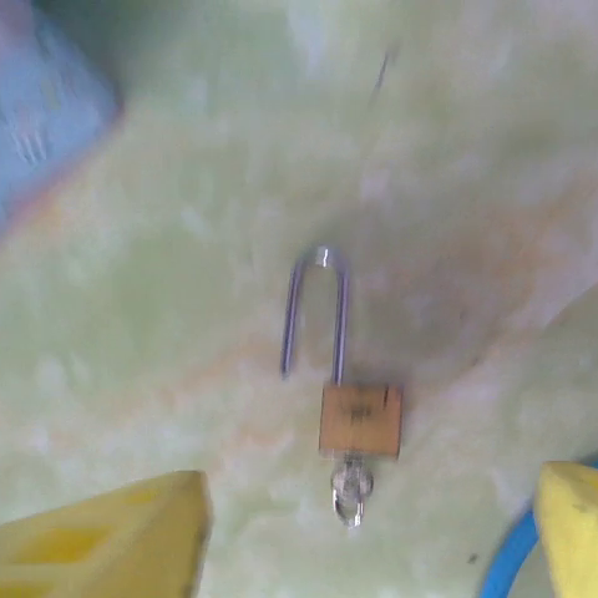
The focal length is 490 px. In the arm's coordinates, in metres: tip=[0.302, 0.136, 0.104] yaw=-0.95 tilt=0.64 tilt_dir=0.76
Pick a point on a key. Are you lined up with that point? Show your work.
Key: pixel (350, 492)
Where the gripper would land if lowered vertically: (395, 447)
Gap right in the image: about -0.018 m
Gap up in the image: about -0.018 m
Image right, in the arm's axes = (cos(yaw), sin(yaw)) = (cos(-0.95), sin(-0.95)) = (0.582, -0.813)
Image up, in the arm's axes = (-sin(yaw), cos(yaw)) = (0.813, 0.582)
Move = gap right * image right + gap up * image up = -0.018 * (0.582, -0.813) + (-0.018) * (0.813, 0.582) = (-0.025, 0.004) m
Target = tip + move = (0.302, 0.136) + (-0.025, 0.004) = (0.277, 0.140) m
Distance to move = sqrt((-0.025)^2 + 0.004^2) = 0.025 m
Lined up (within 0.02 m)? 0.025 >= 0.02, so no
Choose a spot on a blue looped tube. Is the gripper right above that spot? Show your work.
Blue looped tube: pixel (522, 558)
Where the gripper would land if lowered vertically: (395, 447)
Gap right in the image: about 0.044 m
Gap up in the image: about -0.040 m
Image right, in the arm's axes = (cos(yaw), sin(yaw)) = (cos(-0.95), sin(-0.95)) = (0.582, -0.813)
Image up, in the arm's axes = (-sin(yaw), cos(yaw)) = (0.813, 0.582)
Move = gap right * image right + gap up * image up = 0.044 * (0.582, -0.813) + (-0.040) * (0.813, 0.582) = (-0.007, -0.059) m
Target = tip + move = (0.302, 0.136) + (-0.007, -0.059) = (0.295, 0.077) m
Distance to move = sqrt((-0.007)^2 + (-0.059)^2) = 0.059 m
Lined up (within 0.02 m)? 0.059 >= 0.02, so no
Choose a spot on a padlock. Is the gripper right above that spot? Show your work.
Padlock: pixel (360, 420)
Where the gripper would land if lowered vertically: (395, 447)
Gap right in the image: about -0.012 m
Gap up in the image: about 0.010 m
Image right, in the arm's axes = (cos(yaw), sin(yaw)) = (cos(-0.95), sin(-0.95)) = (0.582, -0.813)
Image up, in the arm's axes = (-sin(yaw), cos(yaw)) = (0.813, 0.582)
Move = gap right * image right + gap up * image up = -0.012 * (0.582, -0.813) + 0.010 * (0.813, 0.582) = (0.001, 0.016) m
Target = tip + move = (0.302, 0.136) + (0.001, 0.016) = (0.303, 0.152) m
Distance to move = sqrt(0.001^2 + 0.016^2) = 0.016 m
Lined up (within 0.02 m)? 0.016 < 0.02, so yes
